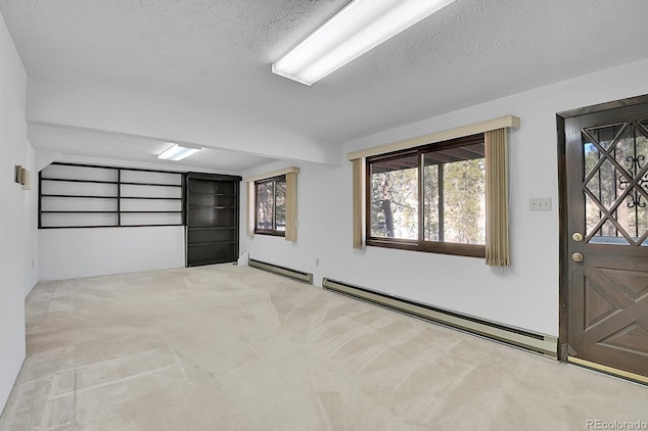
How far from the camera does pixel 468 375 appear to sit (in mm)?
2369

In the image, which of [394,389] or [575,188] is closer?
[394,389]

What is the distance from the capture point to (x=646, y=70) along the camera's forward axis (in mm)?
2283

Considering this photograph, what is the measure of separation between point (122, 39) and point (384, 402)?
9.64 ft

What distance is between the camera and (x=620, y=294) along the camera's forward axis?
2.40 meters

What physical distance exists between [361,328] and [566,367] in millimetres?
1776

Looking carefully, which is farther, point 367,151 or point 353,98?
point 367,151

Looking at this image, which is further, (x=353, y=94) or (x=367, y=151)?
(x=367, y=151)

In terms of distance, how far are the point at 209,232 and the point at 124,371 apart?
5.39m

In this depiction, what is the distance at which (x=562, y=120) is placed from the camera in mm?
2720

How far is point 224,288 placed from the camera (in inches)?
202

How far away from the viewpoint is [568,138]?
8.79 feet

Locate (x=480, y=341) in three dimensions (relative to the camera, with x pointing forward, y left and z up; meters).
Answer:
(3.03, -1.53, -1.23)

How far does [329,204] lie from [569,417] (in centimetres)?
385

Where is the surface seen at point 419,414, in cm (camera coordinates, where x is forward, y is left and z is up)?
(190, -59, -122)

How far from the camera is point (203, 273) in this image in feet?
21.2

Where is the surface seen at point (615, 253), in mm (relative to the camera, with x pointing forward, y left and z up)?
(2430, -2291, -301)

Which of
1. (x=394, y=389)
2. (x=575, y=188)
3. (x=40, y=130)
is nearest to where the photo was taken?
(x=394, y=389)

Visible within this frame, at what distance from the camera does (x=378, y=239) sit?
4.39 metres

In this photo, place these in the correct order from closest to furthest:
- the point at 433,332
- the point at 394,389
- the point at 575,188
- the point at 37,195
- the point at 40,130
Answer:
the point at 394,389 < the point at 575,188 < the point at 433,332 < the point at 40,130 < the point at 37,195

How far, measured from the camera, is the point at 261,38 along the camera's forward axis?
6.65 ft

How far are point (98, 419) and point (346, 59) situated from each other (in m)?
2.72

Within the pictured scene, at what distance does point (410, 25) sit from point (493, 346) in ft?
9.21
